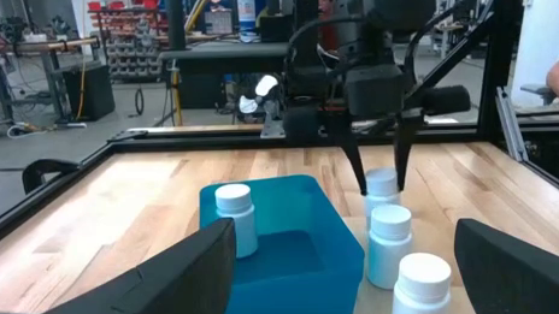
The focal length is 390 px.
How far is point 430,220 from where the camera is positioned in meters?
0.487

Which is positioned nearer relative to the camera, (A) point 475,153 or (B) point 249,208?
(B) point 249,208

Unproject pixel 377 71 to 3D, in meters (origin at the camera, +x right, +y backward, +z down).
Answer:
(0.090, -0.351, -0.078)

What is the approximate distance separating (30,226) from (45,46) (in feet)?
12.184

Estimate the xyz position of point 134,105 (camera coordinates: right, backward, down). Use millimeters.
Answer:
(-1540, -4318, -551)

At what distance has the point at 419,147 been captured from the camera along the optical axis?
29.21 inches

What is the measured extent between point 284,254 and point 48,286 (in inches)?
9.52

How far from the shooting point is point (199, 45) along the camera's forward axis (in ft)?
4.066

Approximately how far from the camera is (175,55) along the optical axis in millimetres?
1161

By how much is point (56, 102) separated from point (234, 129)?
11.568 feet

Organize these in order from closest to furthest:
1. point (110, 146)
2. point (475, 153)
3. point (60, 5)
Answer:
point (475, 153), point (110, 146), point (60, 5)

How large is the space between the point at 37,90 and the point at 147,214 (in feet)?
13.857

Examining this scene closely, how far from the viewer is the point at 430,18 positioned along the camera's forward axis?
305 mm

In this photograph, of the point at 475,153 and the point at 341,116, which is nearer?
the point at 341,116

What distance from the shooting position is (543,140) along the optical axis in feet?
2.430

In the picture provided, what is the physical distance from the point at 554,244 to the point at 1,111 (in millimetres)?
4558

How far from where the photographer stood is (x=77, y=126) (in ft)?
12.569

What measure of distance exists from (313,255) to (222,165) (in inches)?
12.61

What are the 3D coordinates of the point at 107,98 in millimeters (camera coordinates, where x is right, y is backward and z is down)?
(-1775, -4223, -611)

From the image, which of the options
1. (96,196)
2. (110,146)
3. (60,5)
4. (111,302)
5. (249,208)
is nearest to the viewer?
(111,302)

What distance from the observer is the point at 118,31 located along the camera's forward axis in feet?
14.857

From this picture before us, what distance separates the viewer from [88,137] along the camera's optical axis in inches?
139.92

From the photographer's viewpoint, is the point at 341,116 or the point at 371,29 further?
the point at 341,116
